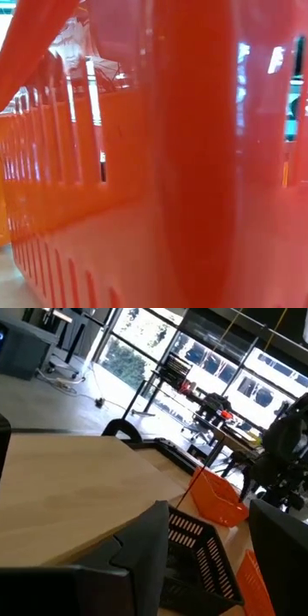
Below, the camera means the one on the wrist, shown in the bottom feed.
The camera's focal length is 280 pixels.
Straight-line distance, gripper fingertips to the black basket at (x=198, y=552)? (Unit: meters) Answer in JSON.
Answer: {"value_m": 0.353}
